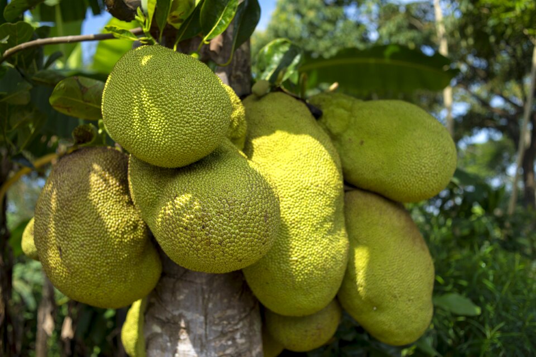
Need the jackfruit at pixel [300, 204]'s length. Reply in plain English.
Roughly 0.43 m.
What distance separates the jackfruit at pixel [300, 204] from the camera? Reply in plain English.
1.37 m, roughly.
